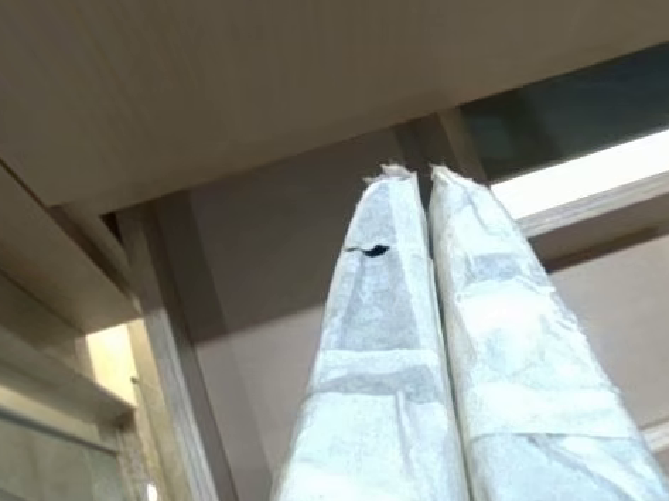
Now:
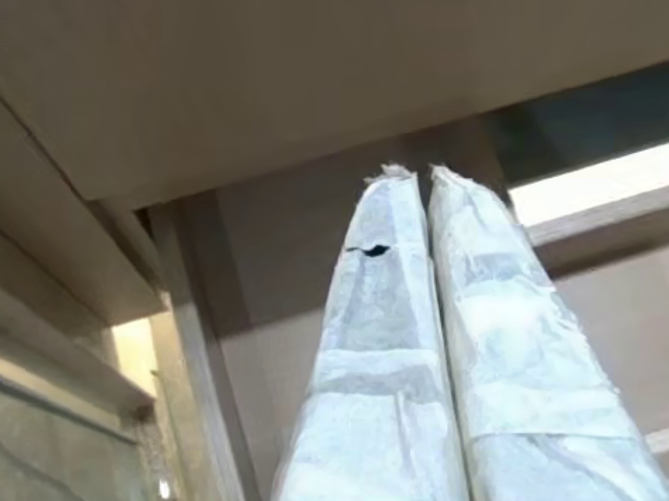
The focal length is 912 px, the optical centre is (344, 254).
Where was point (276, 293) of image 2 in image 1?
[251, 298]
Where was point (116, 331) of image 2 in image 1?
[91, 340]
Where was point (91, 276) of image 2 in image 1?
[59, 284]
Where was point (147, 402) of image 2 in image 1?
[127, 411]
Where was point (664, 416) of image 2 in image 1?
[660, 412]
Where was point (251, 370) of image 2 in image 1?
[228, 377]
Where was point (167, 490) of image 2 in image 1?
[153, 497]
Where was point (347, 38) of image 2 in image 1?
[311, 31]
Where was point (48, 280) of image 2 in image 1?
[14, 290]
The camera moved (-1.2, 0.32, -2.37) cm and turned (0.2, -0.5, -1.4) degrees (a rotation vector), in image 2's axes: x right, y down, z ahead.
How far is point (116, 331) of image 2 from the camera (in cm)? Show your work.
Match in image 1: (91, 340)
Lens distortion: small
With the camera's turn undone = (91, 340) rotated by (-0.2, 0.5, 1.4) degrees = (97, 337)
Disparity in x = 97 - 116 = -19 px
Pixels from centre = 97 - 344 = -247 px
Depth = (focal length × move right - pixels from centre × move ahead) / disparity = (912 × (-1.2) - (-247) × (-2.37)) / (-19) = (-1094.4 - 585.39) / (-19) = -1679.79 / (-19) = 88.4 cm
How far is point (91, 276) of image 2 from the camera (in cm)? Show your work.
Match in image 1: (59, 284)
Lens distortion: small
With the camera's turn undone = (59, 284) rotated by (-0.2, 0.5, 1.4) degrees = (67, 280)
Disparity in x = 67 - 91 = -24 px
Pixels from centre = 67 - 344 = -277 px
Depth = (focal length × move right - pixels from centre × move ahead) / disparity = (912 × (-1.2) - (-277) × (-2.37)) / (-24) = (-1094.4 - 656.49) / (-24) = -1750.89 / (-24) = 73.0 cm
